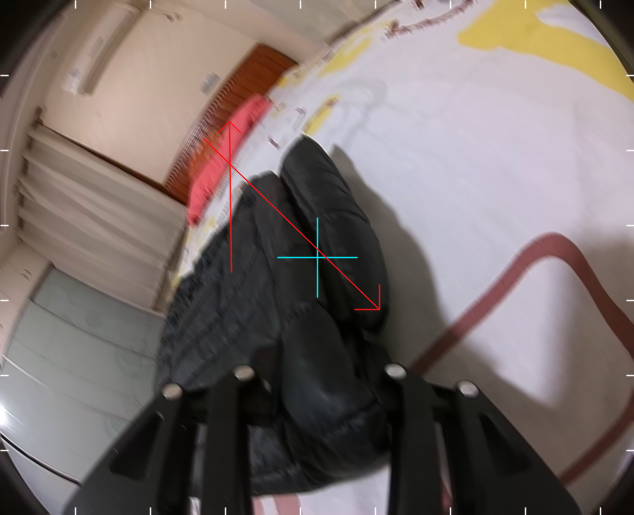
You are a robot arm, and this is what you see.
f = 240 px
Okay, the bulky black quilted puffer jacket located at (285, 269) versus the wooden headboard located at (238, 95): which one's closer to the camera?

The bulky black quilted puffer jacket is closest.

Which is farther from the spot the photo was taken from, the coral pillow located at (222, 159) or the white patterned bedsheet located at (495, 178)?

The coral pillow, by depth.

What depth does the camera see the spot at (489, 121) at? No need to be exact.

The camera is 12 cm from the spot at (489, 121).

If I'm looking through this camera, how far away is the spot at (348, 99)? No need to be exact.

The spot at (348, 99) sits about 30 cm away.

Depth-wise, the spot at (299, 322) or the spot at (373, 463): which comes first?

The spot at (373, 463), I think.

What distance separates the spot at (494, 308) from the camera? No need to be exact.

About 9 cm.

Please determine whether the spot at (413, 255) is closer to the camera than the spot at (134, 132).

yes

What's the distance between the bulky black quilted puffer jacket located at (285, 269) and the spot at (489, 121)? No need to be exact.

My estimate is 17 cm.

